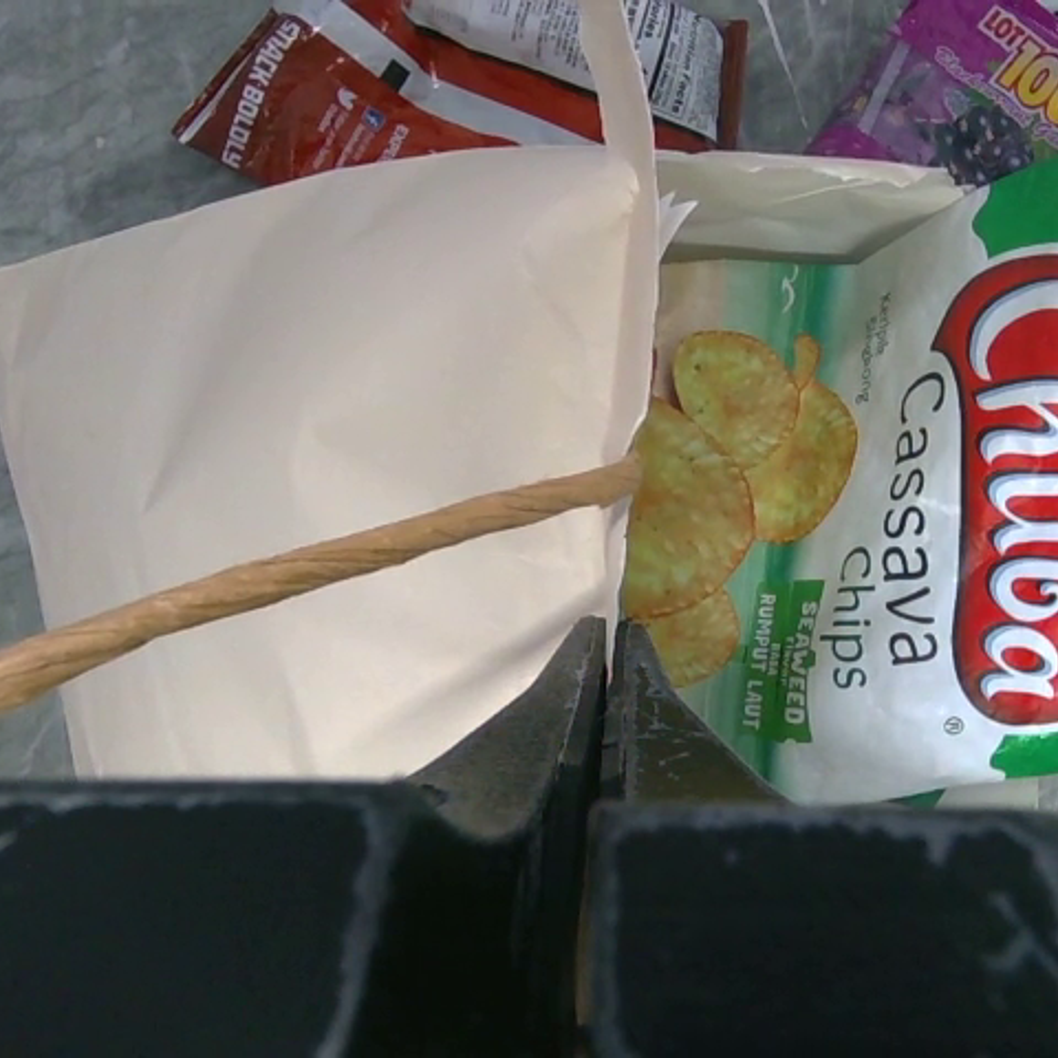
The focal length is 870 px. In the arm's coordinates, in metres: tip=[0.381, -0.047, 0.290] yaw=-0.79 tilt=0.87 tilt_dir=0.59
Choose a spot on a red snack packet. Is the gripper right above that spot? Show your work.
Red snack packet: pixel (336, 82)
Where the gripper would land: (538, 562)
Error right in the image ≈ -0.088 m
Error up in the image ≈ 0.205 m
Image right, in the arm's axes = (cos(yaw), sin(yaw)) = (cos(-0.79), sin(-0.79)) = (0.704, -0.710)
Image up, in the arm's axes = (-sin(yaw), cos(yaw)) = (0.710, 0.704)
Move = error right * image right + error up * image up = -0.088 * (0.704, -0.710) + 0.205 * (0.710, 0.704) = (0.084, 0.207) m
New position = tip + move = (0.381, -0.047) + (0.084, 0.207) = (0.465, 0.160) m
Distance to move = sqrt(0.084^2 + 0.207^2) = 0.223 m
Lined up (within 0.02 m)? 0.223 >= 0.02, so no
